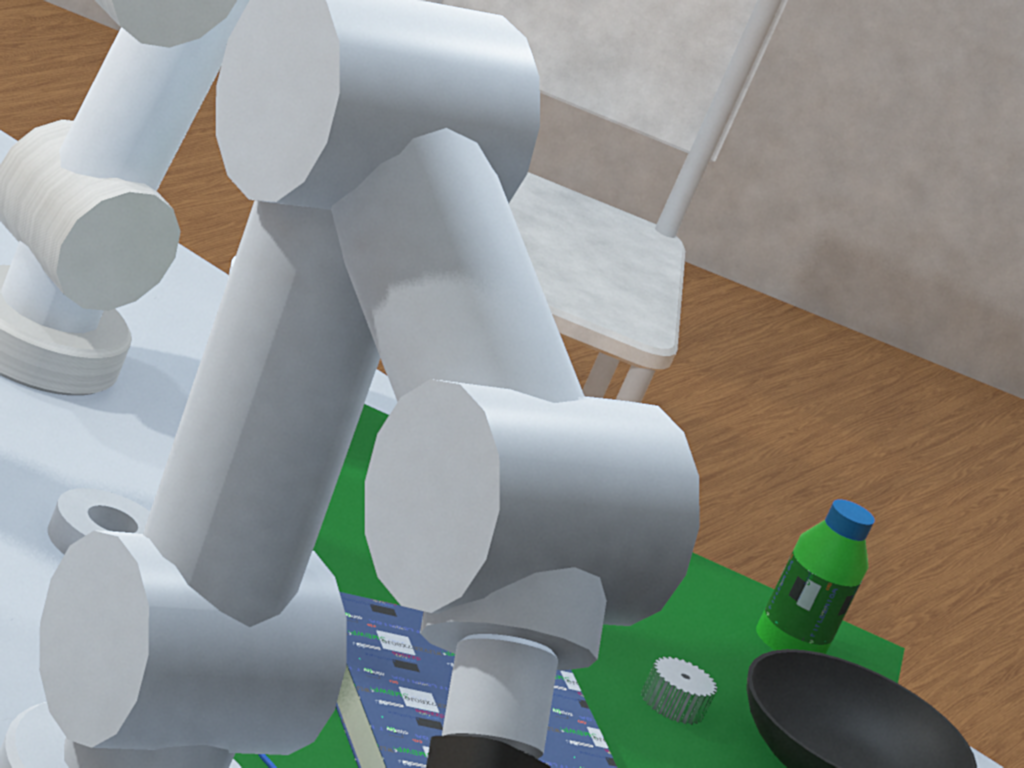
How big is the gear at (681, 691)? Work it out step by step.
Physical span: about 4.2 cm
Opposite edges: (648, 676), (709, 705)
Span in pixels = sqrt((709 - 648)^2 + (705 - 676)^2) = 68 px
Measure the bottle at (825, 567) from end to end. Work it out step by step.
Physical span: about 10.6 cm
Opposite edges: (786, 648), (857, 505)
Span in pixels = sqrt((857 - 786)^2 + (648 - 505)^2) = 160 px
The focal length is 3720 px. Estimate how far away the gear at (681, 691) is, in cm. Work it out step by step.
Distance from the camera = focal length * physical span / span in pixels = 3720 * 4.2 / 68 = 229.8 cm
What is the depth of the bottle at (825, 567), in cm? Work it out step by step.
Distance from the camera = focal length * physical span / span in pixels = 3720 * 10.6 / 160 = 246.4 cm
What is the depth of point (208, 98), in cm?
577.1
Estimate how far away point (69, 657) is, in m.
1.89
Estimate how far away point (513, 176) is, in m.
1.81
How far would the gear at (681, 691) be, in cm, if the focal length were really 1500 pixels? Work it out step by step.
Distance from the camera = focal length * physical span / span in pixels = 1500 * 4.2 / 68 = 92.6 cm
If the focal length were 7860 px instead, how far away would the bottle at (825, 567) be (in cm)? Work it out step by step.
Distance from the camera = focal length * physical span / span in pixels = 7860 * 10.6 / 160 = 520.7 cm
